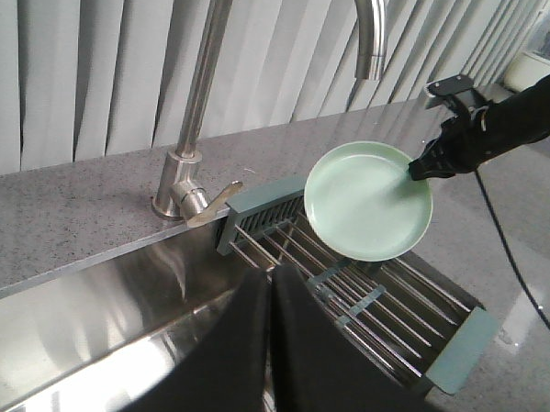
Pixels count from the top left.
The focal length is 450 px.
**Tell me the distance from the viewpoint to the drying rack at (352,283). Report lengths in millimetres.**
About 744 millimetres.

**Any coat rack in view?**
Nope.

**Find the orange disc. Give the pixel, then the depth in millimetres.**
There isn't an orange disc in this view.

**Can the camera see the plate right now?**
Yep.

